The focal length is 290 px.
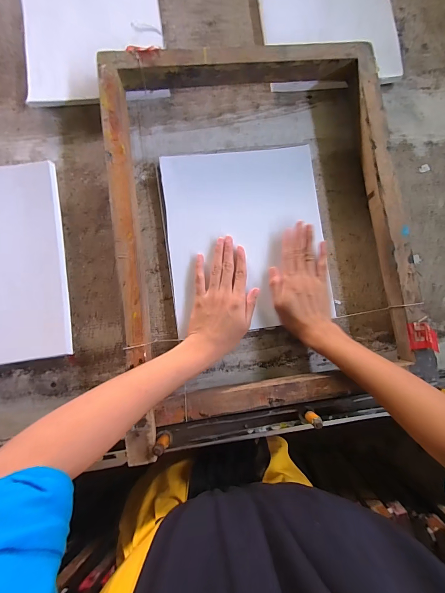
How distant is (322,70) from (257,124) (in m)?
0.12

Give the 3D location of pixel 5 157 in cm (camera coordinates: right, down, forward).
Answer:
(-31.8, -20.5, 45.0)

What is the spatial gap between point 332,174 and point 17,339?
0.52 metres

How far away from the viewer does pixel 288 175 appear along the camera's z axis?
17.25 inches

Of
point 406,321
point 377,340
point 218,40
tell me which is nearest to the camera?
point 406,321

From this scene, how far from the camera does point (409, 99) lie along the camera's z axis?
1.536 feet

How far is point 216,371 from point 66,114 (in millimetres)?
443

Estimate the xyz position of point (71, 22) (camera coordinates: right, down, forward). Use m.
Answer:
(-0.225, -0.412, 0.450)

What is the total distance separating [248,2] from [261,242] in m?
0.41

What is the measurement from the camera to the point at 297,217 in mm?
435

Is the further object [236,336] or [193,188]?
[193,188]

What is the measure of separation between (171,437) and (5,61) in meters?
0.60

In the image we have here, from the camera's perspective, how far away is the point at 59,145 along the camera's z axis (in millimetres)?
452

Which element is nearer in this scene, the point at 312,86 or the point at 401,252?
the point at 401,252

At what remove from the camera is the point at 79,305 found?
16.84 inches

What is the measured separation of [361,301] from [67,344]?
421mm

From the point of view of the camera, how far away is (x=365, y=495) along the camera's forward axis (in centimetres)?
87.3

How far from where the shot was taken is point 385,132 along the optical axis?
1.329 feet

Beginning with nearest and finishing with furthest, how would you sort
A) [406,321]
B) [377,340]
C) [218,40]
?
1. [406,321]
2. [377,340]
3. [218,40]

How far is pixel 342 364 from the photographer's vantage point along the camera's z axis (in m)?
0.35

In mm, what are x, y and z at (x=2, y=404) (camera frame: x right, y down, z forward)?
(-292, 144, 414)

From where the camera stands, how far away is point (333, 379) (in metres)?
0.39

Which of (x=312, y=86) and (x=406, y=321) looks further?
(x=312, y=86)
